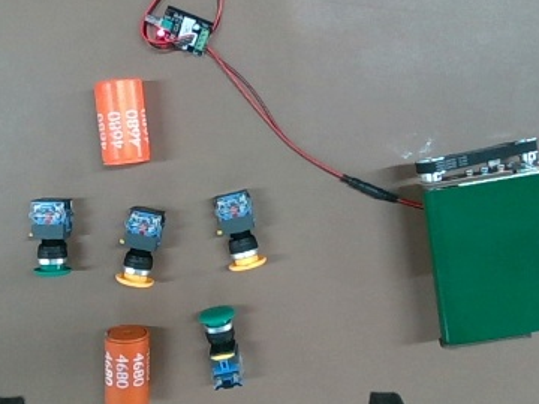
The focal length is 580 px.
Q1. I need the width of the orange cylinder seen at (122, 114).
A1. My estimate is 4.7 cm.

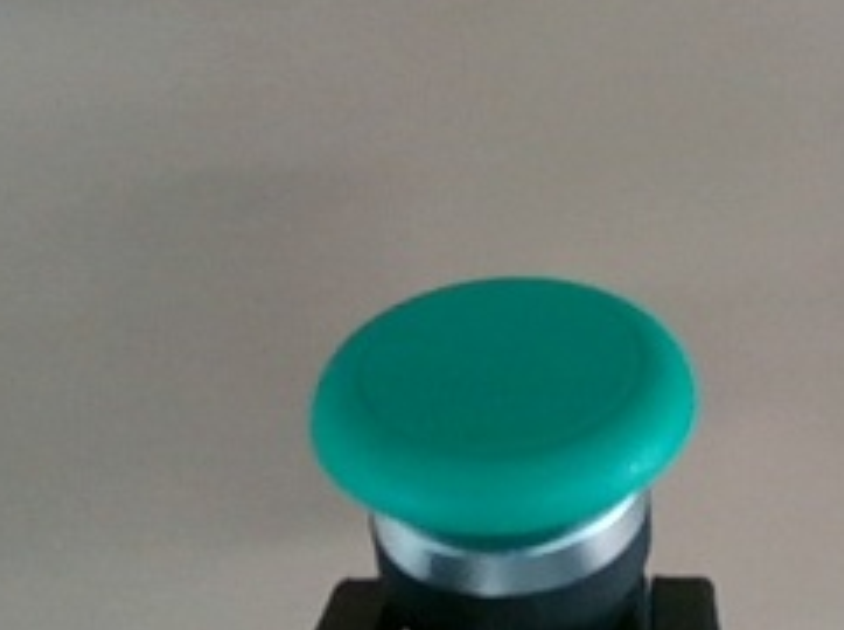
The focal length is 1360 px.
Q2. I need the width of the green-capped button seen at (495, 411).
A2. My estimate is 3.6 cm.

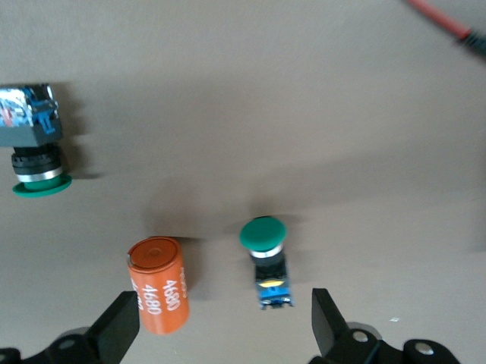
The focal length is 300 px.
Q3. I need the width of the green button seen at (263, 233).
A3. My estimate is 3.7 cm.

